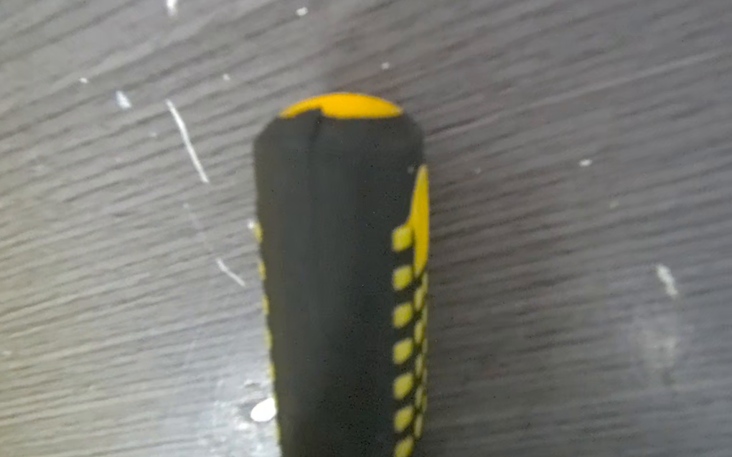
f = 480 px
Prompt: Please compute the straight-line distance between the screwdriver at (342, 302) and pixel (574, 51).
Response: about 5 cm

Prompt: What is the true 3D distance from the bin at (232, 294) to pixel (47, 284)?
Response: I can't spot any bin.

Prompt: Find the depth of pixel (588, 19).
Response: about 7 cm

